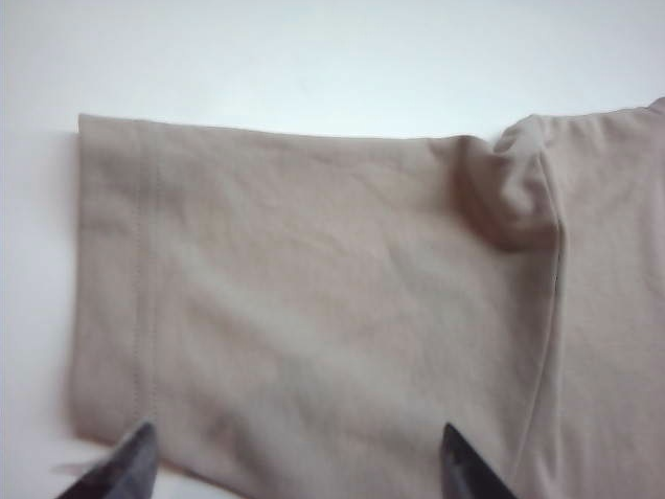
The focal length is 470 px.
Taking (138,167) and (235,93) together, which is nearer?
(138,167)

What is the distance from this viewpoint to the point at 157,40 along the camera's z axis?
20.8 centimetres

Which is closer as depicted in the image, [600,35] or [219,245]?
[219,245]

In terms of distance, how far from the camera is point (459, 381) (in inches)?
8.61

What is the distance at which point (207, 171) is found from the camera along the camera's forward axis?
0.199m

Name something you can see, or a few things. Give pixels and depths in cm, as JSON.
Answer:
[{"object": "flat sleeve", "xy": [300, 280], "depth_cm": 20.4}]

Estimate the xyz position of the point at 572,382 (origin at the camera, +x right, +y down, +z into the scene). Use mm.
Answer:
(123, 68, 242)

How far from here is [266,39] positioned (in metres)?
0.227

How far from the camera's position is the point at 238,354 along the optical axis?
187mm

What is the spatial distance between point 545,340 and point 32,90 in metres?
0.250

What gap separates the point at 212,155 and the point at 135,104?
36 mm

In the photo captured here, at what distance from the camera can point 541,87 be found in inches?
11.44

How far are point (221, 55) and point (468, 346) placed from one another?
6.95 inches

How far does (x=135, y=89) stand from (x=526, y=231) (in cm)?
18.9

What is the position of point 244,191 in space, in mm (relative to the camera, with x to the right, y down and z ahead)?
(-38, -25, 204)

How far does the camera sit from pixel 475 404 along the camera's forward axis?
21.7 centimetres

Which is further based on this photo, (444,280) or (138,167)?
(444,280)

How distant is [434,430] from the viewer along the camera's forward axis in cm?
20.8
